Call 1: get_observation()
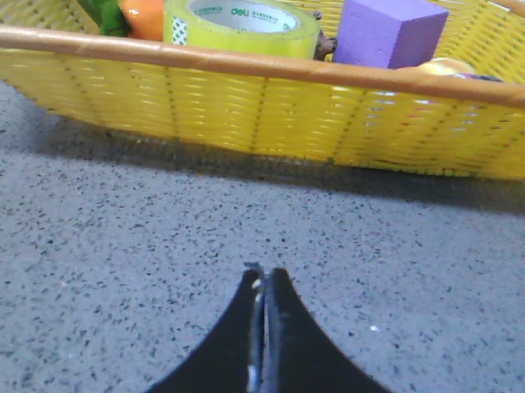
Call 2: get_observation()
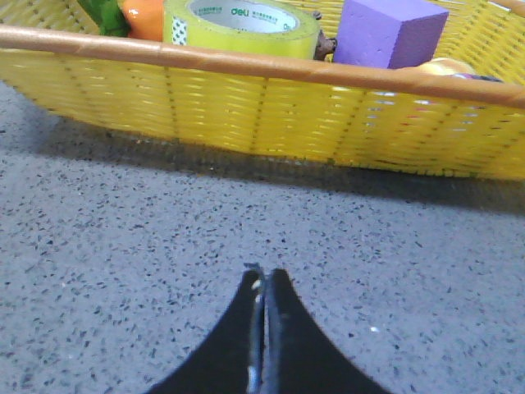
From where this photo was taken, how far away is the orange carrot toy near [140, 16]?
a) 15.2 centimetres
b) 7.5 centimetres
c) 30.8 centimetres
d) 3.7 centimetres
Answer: c
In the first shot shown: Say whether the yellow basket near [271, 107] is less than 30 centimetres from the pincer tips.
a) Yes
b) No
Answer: a
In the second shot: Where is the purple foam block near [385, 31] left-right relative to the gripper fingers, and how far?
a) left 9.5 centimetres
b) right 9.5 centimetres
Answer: b
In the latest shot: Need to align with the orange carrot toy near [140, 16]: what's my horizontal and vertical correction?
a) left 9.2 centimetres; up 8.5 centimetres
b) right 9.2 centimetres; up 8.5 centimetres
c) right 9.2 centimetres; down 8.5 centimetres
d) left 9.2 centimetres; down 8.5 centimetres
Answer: a
